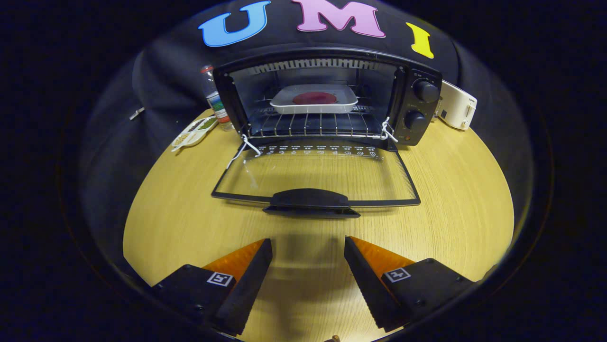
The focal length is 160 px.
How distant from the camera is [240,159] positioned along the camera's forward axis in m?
0.280

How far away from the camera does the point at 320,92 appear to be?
0.256 metres

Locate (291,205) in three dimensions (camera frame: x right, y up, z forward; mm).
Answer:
(-19, -37, 176)

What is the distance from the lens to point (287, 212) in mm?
185

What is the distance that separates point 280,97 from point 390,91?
7.60 inches

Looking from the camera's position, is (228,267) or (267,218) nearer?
(228,267)

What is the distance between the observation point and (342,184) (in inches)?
8.79

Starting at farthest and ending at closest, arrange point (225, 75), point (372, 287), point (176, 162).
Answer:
point (176, 162)
point (225, 75)
point (372, 287)

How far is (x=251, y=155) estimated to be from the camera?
284mm

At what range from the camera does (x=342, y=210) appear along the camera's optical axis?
177 millimetres

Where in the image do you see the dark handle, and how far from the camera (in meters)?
(309,198), 0.176 meters

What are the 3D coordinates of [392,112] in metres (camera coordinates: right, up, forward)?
(0.132, 0.115, 0.196)

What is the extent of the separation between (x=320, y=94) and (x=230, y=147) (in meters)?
0.230

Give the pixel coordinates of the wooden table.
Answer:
(450, 199)

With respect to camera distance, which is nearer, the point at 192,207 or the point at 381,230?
the point at 381,230

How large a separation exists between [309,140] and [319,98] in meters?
0.088

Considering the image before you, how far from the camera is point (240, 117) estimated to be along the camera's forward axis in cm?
23.1

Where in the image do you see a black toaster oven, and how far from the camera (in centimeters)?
(417, 107), 17.0 centimeters

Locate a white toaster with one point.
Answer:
(457, 110)

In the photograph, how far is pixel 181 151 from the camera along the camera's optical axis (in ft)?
1.140

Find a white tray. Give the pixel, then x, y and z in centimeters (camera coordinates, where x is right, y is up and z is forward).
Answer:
(314, 99), at (1.1, 15.5, 23.8)

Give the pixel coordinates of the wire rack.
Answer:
(315,124)

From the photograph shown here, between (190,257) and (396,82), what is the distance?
435mm
